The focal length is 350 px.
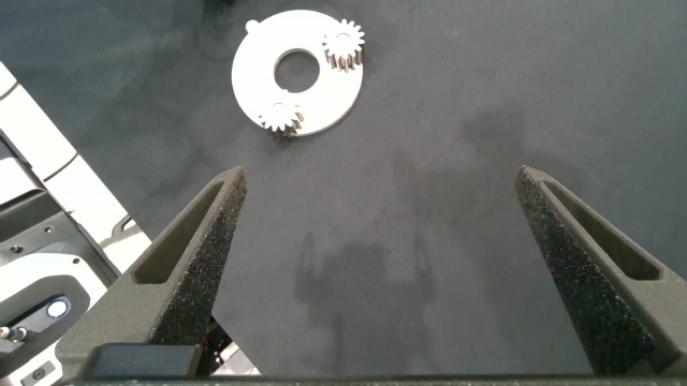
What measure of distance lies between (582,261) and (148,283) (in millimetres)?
107

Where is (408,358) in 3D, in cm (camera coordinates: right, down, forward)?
(5.6, 15.4, 32.4)

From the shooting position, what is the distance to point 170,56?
38.2cm

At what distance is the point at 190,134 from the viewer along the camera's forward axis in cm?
36.8

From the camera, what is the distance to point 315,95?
0.36 m

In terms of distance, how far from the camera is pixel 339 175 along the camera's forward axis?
13.84 inches

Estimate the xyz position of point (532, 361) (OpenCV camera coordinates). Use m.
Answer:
(0.169, 0.154, 0.317)

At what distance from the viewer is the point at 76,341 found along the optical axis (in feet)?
0.21

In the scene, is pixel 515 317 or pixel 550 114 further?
pixel 550 114

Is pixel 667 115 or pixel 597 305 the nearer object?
pixel 597 305

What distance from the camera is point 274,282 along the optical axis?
1.122 feet

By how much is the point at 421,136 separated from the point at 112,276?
1.285ft

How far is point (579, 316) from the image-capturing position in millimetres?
91

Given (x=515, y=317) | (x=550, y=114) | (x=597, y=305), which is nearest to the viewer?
(x=597, y=305)

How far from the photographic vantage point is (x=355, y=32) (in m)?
0.34

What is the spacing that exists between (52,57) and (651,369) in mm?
544

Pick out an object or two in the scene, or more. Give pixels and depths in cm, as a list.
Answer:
- disc [258, 91]: 36.2 cm

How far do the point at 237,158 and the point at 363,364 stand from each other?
0.781ft
